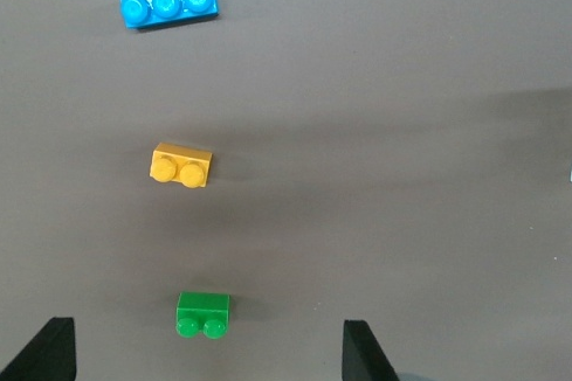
The fingertips would come level with the yellow block at (174,164) after a forward move of 33.4 cm.
The fingertips would come level with the green brick at (201,311) after a forward move of 37.2 cm.
The fingertips would come level with the blue brick at (167,6) after a forward move of 29.6 cm.
